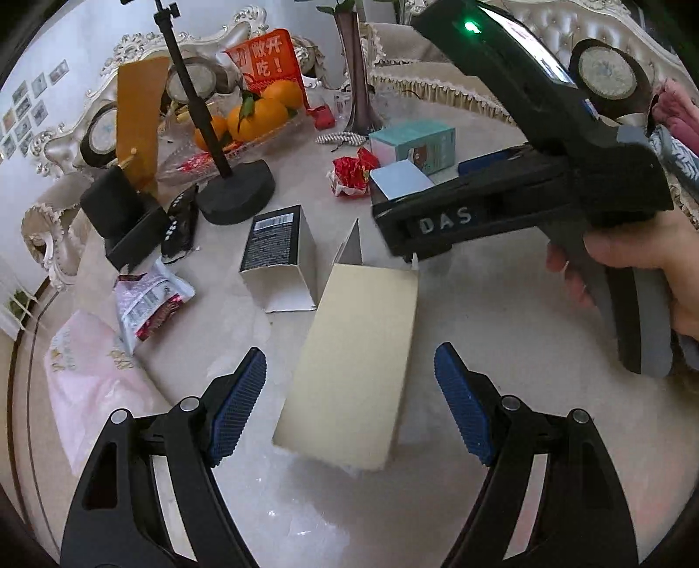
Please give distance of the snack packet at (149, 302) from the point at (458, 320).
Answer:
They're about 23.6 centimeters apart.
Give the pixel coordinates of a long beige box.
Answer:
(354, 367)
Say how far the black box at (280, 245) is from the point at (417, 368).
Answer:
That's roughly 11.4 centimeters.
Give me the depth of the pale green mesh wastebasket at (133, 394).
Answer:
There isn't a pale green mesh wastebasket in this view.
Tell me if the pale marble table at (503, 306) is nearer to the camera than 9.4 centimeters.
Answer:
nope
